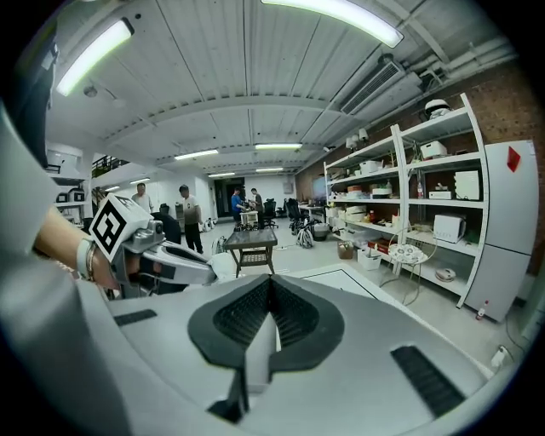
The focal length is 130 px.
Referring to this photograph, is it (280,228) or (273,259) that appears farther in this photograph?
(280,228)

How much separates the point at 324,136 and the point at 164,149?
4722 millimetres

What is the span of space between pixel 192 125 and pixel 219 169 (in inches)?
111.13

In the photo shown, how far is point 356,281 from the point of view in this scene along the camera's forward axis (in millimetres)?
416

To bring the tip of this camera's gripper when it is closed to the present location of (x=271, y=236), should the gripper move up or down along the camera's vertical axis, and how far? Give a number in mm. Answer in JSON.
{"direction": "down", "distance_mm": 229}

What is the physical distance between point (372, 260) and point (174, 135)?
15.394ft

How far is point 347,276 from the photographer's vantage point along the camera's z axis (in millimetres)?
458

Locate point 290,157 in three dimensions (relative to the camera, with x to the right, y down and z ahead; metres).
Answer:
(0.712, -2.261, 4.798)

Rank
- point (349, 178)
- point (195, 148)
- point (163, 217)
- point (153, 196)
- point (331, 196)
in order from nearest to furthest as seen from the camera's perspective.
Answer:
point (163, 217) < point (349, 178) < point (331, 196) < point (195, 148) < point (153, 196)

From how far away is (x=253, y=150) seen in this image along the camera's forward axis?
378.2 centimetres

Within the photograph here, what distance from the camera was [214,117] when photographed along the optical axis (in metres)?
2.137

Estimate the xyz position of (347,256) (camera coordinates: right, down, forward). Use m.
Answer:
(1.338, 0.755, 2.045)

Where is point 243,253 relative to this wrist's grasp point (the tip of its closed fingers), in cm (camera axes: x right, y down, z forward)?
(-43.1, 54.1, 178.5)

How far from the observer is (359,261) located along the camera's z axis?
181.8 cm

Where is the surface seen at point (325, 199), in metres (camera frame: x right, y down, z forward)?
(1.692, -0.472, 3.923)

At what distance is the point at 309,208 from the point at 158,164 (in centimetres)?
552.4

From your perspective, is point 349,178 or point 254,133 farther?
point 254,133

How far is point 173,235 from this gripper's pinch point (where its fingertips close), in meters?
2.297

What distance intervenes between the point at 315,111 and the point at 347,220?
2359 millimetres

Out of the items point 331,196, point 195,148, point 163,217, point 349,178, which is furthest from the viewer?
point 195,148

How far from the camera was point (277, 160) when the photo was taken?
5035 mm

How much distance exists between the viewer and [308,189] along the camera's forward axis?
5.419 metres

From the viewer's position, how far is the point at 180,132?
2.317 metres

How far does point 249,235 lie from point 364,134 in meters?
2.505

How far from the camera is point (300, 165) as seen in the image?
520.6 cm

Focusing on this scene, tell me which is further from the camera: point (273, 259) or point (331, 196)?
point (331, 196)

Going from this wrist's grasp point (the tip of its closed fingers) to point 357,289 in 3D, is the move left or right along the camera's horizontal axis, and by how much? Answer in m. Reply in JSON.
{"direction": "right", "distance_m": 0.308}
